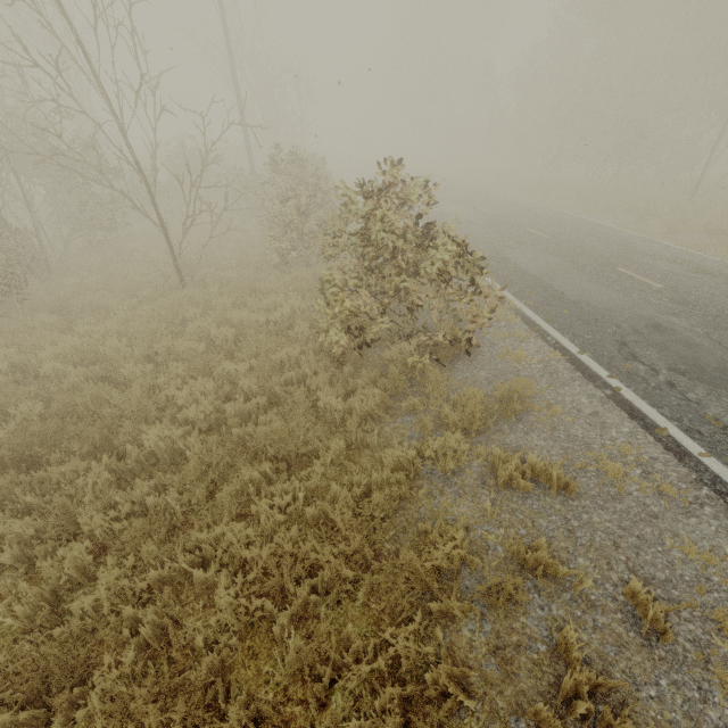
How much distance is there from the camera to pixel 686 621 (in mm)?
3238

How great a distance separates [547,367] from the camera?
6621 mm

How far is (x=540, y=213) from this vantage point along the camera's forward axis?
16891 millimetres

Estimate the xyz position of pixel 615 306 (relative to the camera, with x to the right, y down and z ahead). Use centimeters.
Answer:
(564, -129, 815)

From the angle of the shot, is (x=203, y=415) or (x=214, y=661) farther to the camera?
(x=203, y=415)

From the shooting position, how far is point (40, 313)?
881 cm

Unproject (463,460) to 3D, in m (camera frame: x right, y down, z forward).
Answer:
(1.26, 1.21, 4.59)

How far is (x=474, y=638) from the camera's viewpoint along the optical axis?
322cm

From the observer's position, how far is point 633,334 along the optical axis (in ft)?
23.3

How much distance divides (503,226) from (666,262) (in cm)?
581

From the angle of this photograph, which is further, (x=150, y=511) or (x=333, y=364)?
(x=333, y=364)

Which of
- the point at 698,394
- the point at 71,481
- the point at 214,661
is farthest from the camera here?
the point at 698,394

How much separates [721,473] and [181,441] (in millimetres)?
6956

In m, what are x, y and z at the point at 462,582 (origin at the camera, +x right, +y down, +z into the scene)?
(0.98, 2.17, 3.61)

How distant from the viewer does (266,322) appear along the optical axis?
8.48m

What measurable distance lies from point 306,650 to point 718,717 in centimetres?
316

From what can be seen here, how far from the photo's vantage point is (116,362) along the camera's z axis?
6.74 meters

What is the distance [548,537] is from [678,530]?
1.42 meters

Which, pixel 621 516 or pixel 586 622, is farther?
pixel 621 516

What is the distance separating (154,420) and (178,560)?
8.64ft

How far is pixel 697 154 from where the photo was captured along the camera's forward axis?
827 inches

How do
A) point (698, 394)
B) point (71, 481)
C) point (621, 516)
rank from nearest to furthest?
point (621, 516), point (71, 481), point (698, 394)

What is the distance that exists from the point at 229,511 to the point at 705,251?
16026mm
